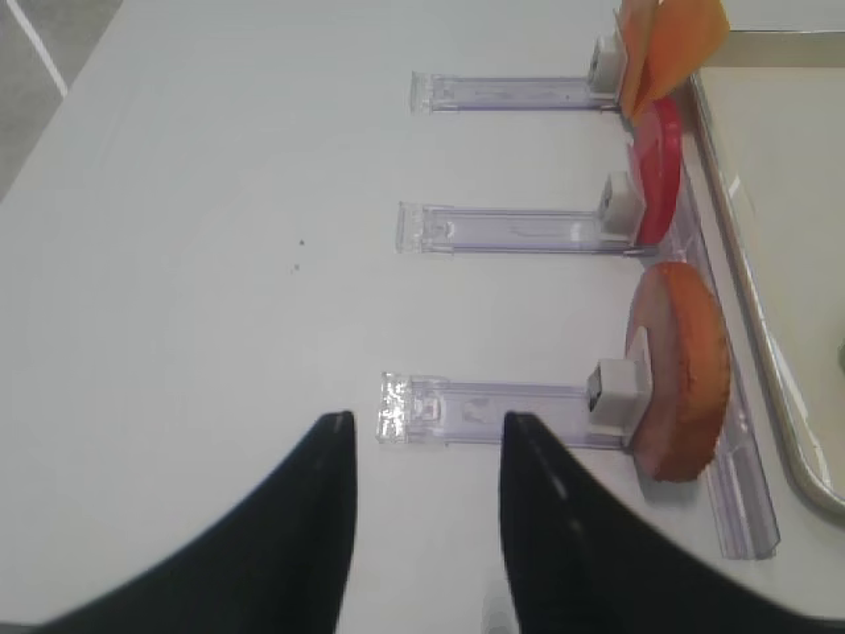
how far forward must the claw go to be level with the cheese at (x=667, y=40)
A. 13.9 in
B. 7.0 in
A.
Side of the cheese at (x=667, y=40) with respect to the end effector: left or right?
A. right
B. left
A.
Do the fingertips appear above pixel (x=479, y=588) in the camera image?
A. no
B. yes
B.
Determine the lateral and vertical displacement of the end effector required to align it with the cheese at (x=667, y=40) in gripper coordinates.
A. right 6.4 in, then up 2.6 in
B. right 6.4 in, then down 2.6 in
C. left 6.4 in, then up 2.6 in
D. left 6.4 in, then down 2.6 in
A.
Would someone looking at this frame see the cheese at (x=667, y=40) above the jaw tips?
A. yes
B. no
A.
